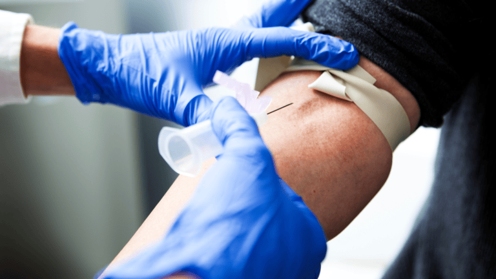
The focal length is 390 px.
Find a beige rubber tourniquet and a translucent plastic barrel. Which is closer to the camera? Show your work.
Beige rubber tourniquet: pixel (347, 91), depth ≈ 25.2 cm
Translucent plastic barrel: pixel (192, 145), depth ≈ 20.1 cm
Compare the depths: 20.1 < 25.2
Answer: translucent plastic barrel
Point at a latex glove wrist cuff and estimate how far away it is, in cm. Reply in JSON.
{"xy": [79, 65], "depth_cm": 27.9}
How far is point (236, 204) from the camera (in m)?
0.183
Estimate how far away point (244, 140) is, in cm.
19.9
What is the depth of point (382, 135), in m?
0.252
